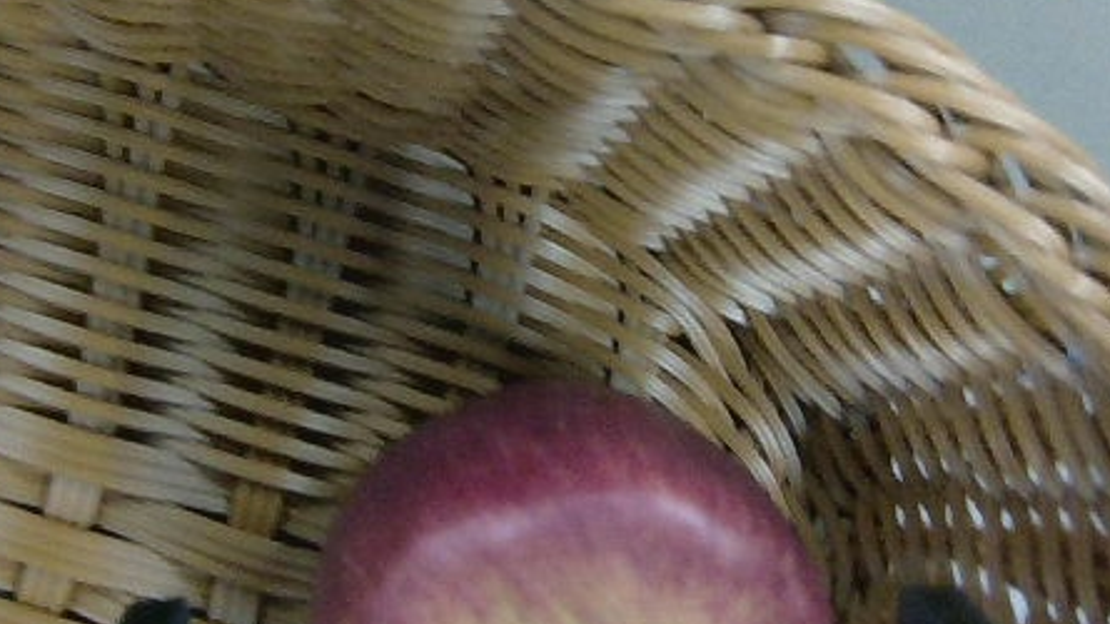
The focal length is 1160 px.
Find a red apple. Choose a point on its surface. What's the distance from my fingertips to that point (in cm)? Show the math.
Where the fingertips would meet: at (536, 620), depth ≈ 16.0 cm
Red apple: at (572, 607), depth ≈ 16.0 cm
Ahead = object depth - fingertip depth = 16.0 - 16.0 = 0.0 cm
Right of the fingertips ≈ 0.5 cm
Down from the fingertips ≈ -0.2 cm
Total distance = sqrt(ahead^2 + right^2 + down^2) = sqrt(0.0^2 + 0.5^2 + (-0.2)^2) = 0.5 cm
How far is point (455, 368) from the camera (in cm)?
20.7
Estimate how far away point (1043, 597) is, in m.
0.19
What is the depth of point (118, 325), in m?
0.20
